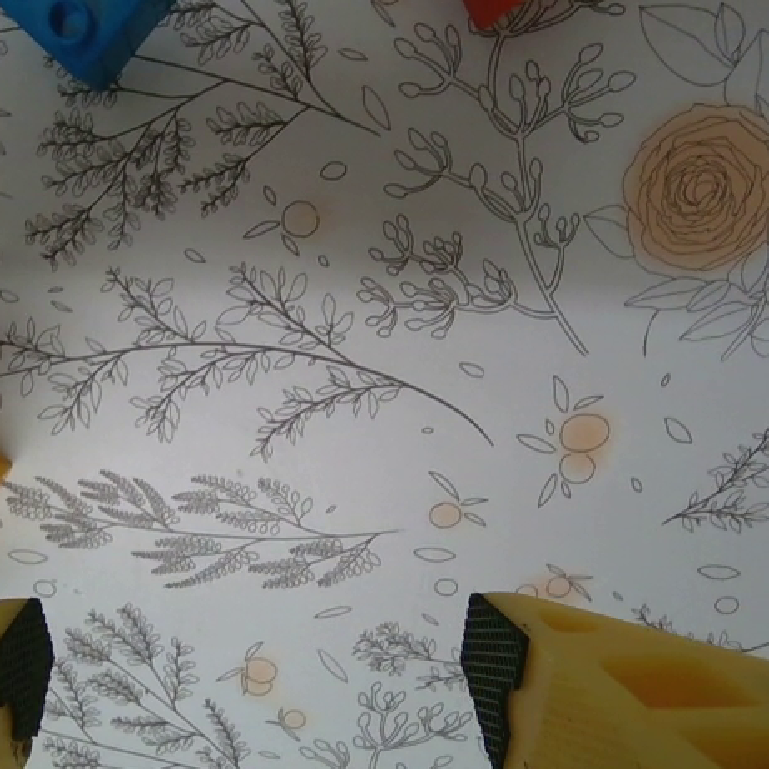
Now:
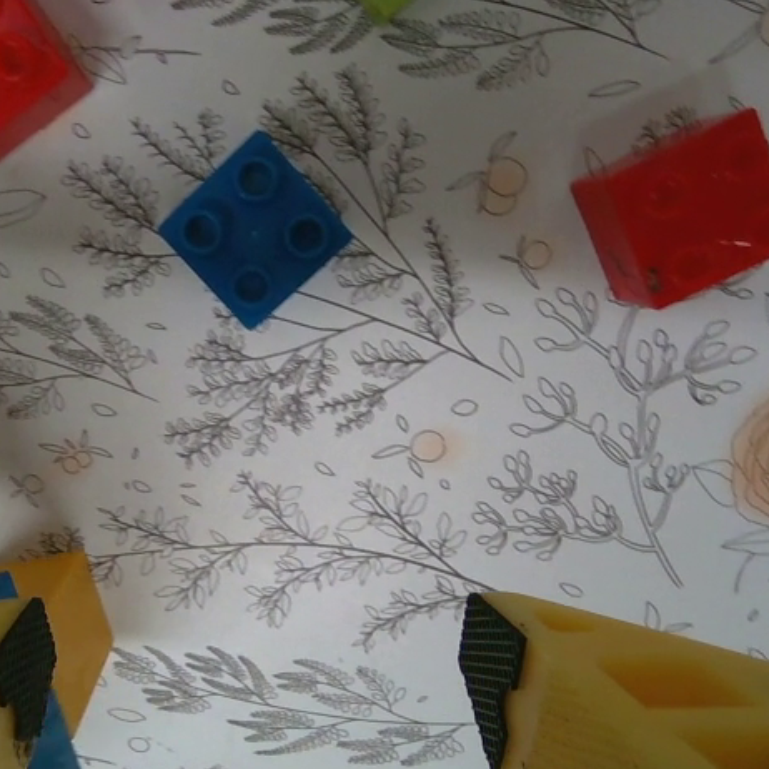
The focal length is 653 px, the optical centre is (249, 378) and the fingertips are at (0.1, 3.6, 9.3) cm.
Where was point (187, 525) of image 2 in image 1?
[60, 334]
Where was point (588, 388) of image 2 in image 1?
[462, 136]
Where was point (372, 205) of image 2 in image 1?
out of view
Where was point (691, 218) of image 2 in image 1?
out of view
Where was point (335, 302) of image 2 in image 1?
[182, 64]
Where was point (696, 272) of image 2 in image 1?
out of view
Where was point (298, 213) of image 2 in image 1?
out of view
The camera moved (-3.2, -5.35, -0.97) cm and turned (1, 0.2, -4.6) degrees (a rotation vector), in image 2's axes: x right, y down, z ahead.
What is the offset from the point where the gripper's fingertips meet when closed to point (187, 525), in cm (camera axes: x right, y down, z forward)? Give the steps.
In image 1: (60, 334)
Lens distortion: small
Without the rotation = (60, 334) rotated by (-1, -0.2, 4.6) degrees = (61, 330)
Shift in y = 330 - 525 = -195 px
Pixels from centre = 330 - 378 = -48 px
Depth = (focal length * move down - pixels from centre * move ahead) / shift = (653 * (-5.35) - (-48) * (-0.97)) / (-195) = (-3493.55 - 46.56) / (-195) = -3540.11 / (-195) = 18.2 cm
Right of the camera = (x - centre x) * depth / focal length = (187 - 249) * 18.2 / 653 = -1.7 cm
Down from the camera = (y - centre y) * depth / focal length = (525 - 378) * 18.2 / 653 = 4.1 cm
Offset = (right, down, depth) - fingertips = (-1.7, 4.1, 18.2) - (0.1, 3.6, 9.3) = (-1.8, 0.5, 8.9) cm
Is that point where the fingertips would close? no
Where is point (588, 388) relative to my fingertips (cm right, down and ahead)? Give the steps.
In image 1: (462, 136)
Lens distortion: small
Without the rotation = (462, 136) rotated by (-1, -0.2, 4.6) degrees = (476, 167)
Shift in y = 167 - 388 = -221 px
Pixels from centre = 167 - 378 = -211 px
Depth = (focal length * move down - pixels from centre * move ahead) / shift = (653 * (-5.35) - (-211) * (-0.97)) / (-221) = (-3493.55 - 204.67) / (-221) = -3698.22 / (-221) = 16.7 cm
Right of the camera = (x - centre x) * depth / focal length = (588 - 249) * 16.7 / 653 = 8.7 cm
Down from the camera = (y - centre y) * depth / focal length = (388 - 378) * 16.7 / 653 = 0.3 cm
Offset = (right, down, depth) - fingertips = (8.7, 0.3, 16.7) - (0.1, 3.6, 9.3) = (8.6, -3.3, 7.4) cm
Is that point where the fingertips would close? no
